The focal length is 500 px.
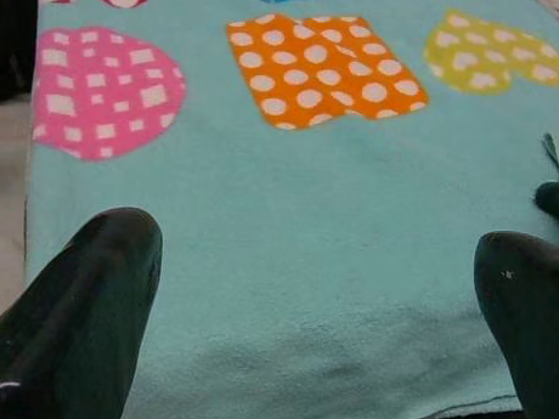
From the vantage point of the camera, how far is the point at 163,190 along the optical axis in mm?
312

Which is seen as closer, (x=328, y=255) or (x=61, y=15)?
(x=328, y=255)

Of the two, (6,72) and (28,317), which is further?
(6,72)

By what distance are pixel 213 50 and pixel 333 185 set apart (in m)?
0.167

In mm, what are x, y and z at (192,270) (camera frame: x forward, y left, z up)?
(278, 48, -34)

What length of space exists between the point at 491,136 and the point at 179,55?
0.821 feet

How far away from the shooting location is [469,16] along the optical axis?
47.4 centimetres

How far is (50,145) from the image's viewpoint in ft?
1.059

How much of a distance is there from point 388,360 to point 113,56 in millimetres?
302

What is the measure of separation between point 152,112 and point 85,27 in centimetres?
11.5

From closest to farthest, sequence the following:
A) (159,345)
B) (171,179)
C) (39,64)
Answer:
1. (159,345)
2. (171,179)
3. (39,64)

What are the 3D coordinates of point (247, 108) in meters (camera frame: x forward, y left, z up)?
(0.365, 0.024, 0.074)

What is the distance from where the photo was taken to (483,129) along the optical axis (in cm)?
37.1

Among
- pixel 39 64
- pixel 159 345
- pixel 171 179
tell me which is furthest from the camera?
pixel 39 64

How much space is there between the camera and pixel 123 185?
1.023 feet

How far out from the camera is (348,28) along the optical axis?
1.456 feet

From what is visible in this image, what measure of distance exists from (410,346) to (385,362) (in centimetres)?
1.6

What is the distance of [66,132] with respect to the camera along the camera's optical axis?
13.13 inches

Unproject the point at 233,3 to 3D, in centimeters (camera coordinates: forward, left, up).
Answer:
(45.4, 4.2, 18.9)

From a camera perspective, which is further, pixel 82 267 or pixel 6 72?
pixel 6 72

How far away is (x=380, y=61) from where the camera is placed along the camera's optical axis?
1.365ft

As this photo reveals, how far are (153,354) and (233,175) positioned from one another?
12.6 cm

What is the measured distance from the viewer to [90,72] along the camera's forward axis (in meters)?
0.373
